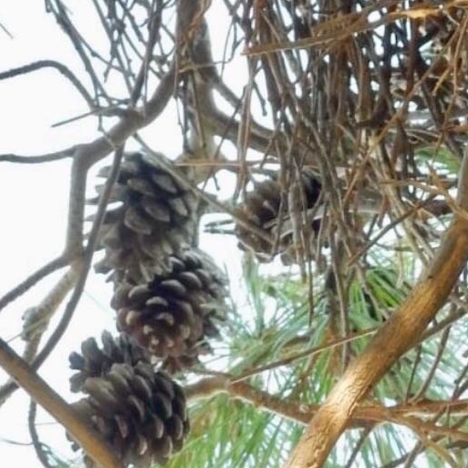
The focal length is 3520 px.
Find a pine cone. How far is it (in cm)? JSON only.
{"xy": [130, 400], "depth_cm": 162.7}
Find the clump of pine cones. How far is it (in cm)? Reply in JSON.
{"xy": [150, 311], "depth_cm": 167.7}
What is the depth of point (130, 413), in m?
1.627
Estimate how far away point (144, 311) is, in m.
1.677
